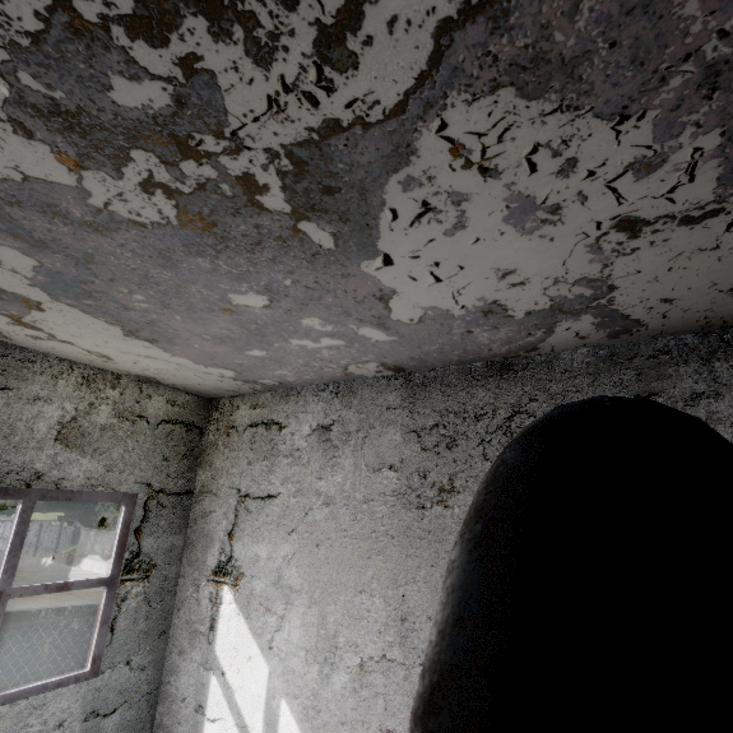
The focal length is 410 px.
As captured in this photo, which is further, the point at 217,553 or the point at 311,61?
the point at 217,553

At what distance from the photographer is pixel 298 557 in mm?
5728

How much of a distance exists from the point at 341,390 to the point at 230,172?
414 centimetres

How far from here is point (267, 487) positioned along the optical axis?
644cm

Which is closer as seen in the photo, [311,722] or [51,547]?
[311,722]

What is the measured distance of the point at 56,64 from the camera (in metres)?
1.85

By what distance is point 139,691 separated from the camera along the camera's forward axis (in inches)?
241

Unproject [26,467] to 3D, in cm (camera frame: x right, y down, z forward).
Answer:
(-445, 133, 539)

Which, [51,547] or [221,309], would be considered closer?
[221,309]

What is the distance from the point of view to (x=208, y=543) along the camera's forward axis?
677 cm

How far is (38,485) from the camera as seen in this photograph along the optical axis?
215 inches

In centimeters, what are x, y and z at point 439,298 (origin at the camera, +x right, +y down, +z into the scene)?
(65, -60, 365)

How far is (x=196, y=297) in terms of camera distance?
390 cm

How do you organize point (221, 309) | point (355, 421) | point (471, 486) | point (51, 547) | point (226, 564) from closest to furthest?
point (221, 309) → point (471, 486) → point (355, 421) → point (226, 564) → point (51, 547)

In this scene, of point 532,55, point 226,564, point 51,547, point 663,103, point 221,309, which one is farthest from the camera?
point 51,547

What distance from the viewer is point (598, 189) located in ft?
7.64

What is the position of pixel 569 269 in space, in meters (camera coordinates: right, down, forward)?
(1.54, -0.73, 3.10)

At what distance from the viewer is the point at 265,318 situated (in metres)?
4.25

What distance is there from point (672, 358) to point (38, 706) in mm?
8532

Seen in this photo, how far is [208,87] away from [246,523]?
602 cm

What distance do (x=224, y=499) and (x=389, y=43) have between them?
676cm

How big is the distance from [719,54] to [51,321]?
19.2 feet

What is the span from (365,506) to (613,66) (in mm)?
4955
